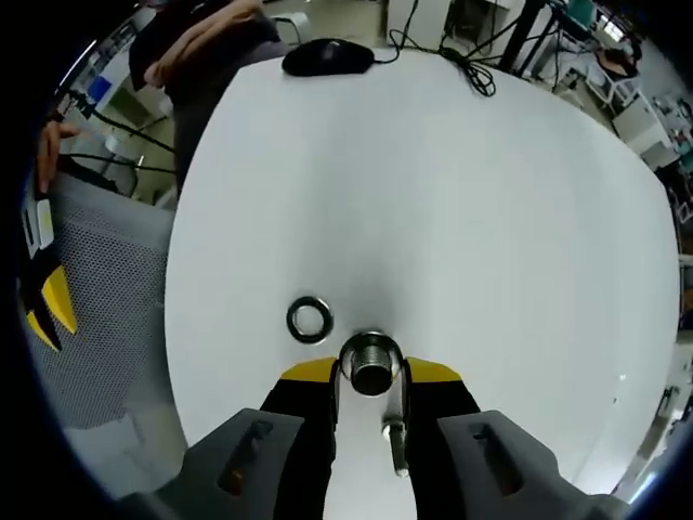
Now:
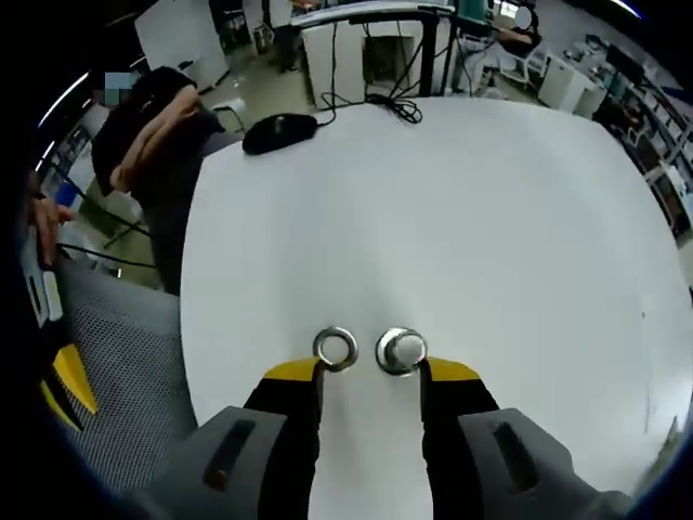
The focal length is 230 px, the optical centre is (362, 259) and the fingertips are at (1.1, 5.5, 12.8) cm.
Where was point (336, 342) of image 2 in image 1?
[312, 314]
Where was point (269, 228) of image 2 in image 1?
[283, 164]
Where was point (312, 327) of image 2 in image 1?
[294, 290]
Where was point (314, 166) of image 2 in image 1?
[357, 105]
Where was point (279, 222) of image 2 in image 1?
[297, 161]
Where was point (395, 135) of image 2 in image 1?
[458, 100]
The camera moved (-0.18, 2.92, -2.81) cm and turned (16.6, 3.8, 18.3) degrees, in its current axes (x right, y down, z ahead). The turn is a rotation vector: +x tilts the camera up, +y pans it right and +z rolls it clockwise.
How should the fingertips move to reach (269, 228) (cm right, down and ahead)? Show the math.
In image 1: (283, 164)
Lens distortion: too large to triangulate
Estimated depth ≈ 22.2 cm
Right of the camera ≈ -9.6 cm
Down from the camera ≈ -3.2 cm
From the fingertips = (right, down, depth) − fingertips = (-9.6, -3.2, 22.2) − (1.1, 5.5, 12.8) = (-10.7, -8.7, 9.4) cm
Would the fingertips close on that exact spot? no
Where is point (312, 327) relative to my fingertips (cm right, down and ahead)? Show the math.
In image 1: (294, 290)
Lens distortion: small
Corrected for the turn = (294, 290) rotated by (-16.6, -3.8, -18.3) degrees = (296, 389)
Parallax in y = 389 − 327 = 62 px
Pixels from centre = 389 − 259 = 130 px
Depth = (focal length × move down − pixels from centre × move ahead) / parallax = (230 × 2.92 − 130 × (-2.81)) / 62 = (671.6 − (-365.3)) / 62 = 1036.9 / 62 = 16.7 cm
Right of the camera ≈ -3.8 cm
Down from the camera ≈ 5.3 cm
From the fingertips = (right, down, depth) − fingertips = (-3.8, 5.3, 16.7) − (1.1, 5.5, 12.8) = (-4.9, -0.2, 3.9) cm
Would the fingertips close on that exact spot? no
